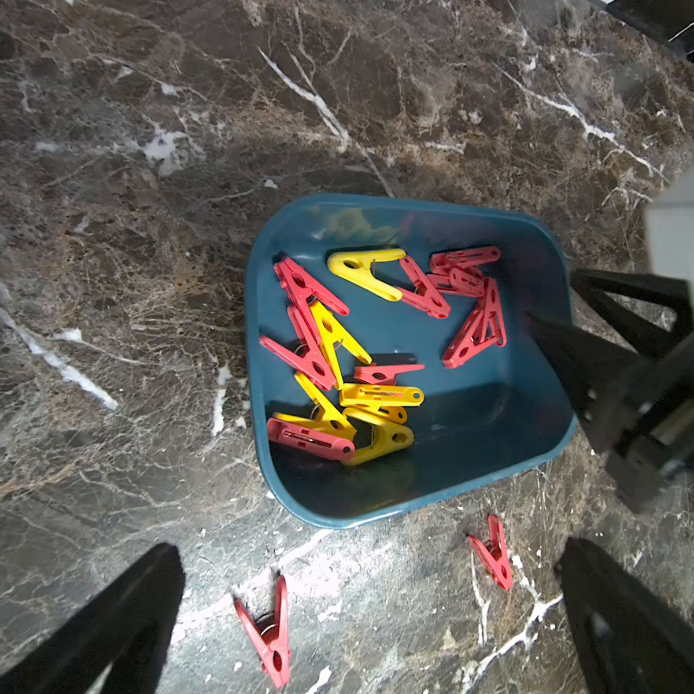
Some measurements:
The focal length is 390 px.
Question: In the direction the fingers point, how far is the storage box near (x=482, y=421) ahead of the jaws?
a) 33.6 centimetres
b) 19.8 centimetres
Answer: b

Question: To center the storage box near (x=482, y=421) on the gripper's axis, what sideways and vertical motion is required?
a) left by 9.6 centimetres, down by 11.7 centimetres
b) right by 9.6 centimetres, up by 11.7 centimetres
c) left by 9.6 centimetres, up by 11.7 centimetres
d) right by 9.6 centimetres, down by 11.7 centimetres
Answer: d

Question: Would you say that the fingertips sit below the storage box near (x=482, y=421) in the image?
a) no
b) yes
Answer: b

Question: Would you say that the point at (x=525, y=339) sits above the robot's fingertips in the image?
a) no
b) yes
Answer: b

